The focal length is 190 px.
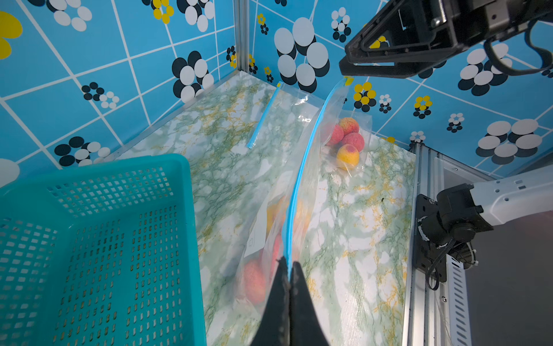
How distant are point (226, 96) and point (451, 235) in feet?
2.321

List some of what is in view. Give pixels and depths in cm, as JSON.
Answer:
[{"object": "empty bag", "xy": [263, 119], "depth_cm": 58.6}]

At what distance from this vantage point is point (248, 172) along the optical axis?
506mm

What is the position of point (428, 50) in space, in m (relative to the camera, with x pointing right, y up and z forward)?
(0.120, 0.088, 0.162)

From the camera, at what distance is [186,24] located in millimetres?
531

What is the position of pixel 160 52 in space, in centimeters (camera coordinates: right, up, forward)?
(-32.5, 26.8, 50.1)

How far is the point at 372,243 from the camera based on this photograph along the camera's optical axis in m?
0.450

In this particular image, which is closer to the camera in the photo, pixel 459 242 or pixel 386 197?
pixel 459 242

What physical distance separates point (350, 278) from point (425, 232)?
217 mm

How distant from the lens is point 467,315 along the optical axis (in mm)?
394

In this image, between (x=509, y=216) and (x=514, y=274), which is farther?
(x=514, y=274)

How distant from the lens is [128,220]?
1.294 ft

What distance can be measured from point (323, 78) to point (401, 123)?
1.014 feet

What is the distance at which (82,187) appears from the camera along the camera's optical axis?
0.340 metres

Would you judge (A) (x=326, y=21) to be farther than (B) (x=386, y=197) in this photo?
Yes

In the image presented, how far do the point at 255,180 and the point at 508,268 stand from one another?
0.646 m

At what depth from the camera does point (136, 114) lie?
51.1 cm

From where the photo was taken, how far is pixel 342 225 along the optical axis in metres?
0.465
